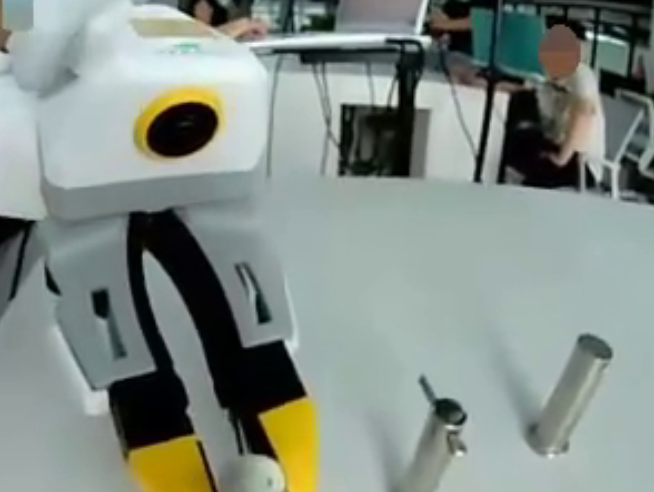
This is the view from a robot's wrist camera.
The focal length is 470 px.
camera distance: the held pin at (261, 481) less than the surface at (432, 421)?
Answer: Yes.
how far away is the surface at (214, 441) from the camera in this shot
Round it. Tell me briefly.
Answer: 20 cm.
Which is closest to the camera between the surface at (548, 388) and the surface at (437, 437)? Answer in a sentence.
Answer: That's the surface at (437, 437).
